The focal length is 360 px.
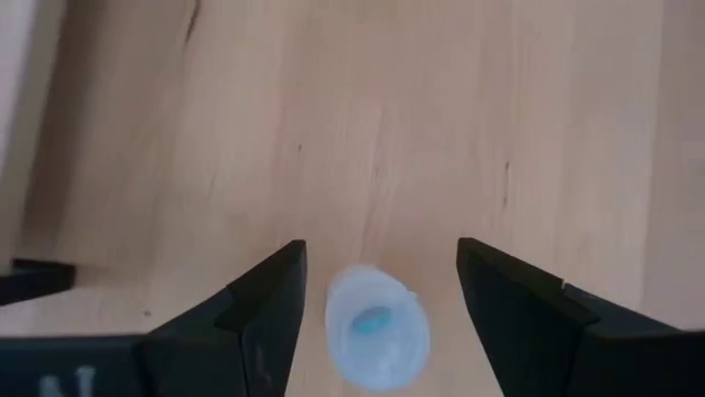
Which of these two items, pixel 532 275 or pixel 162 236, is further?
pixel 162 236

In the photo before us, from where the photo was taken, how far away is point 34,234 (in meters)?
0.159

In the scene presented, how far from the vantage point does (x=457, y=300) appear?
0.167 m

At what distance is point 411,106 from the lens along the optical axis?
0.174 m

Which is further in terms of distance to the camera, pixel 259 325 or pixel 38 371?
pixel 259 325

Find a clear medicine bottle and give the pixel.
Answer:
(377, 330)

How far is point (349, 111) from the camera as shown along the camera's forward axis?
17.2 centimetres

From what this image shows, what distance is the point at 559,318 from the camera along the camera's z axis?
6.2 cm

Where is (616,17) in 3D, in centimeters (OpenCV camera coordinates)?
(13.8, -9.5, 18.5)

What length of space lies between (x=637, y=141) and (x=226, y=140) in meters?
0.206

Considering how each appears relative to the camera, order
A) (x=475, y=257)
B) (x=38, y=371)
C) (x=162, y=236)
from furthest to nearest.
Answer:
(x=162, y=236) → (x=475, y=257) → (x=38, y=371)

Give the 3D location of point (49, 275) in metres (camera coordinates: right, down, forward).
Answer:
(-0.129, 0.033, 0.146)

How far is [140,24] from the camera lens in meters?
0.171

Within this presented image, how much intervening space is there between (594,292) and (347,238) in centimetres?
12.3

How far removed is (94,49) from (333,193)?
13.5 cm

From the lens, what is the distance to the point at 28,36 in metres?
0.125

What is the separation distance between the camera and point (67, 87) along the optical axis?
0.166m

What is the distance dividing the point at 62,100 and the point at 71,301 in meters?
0.094
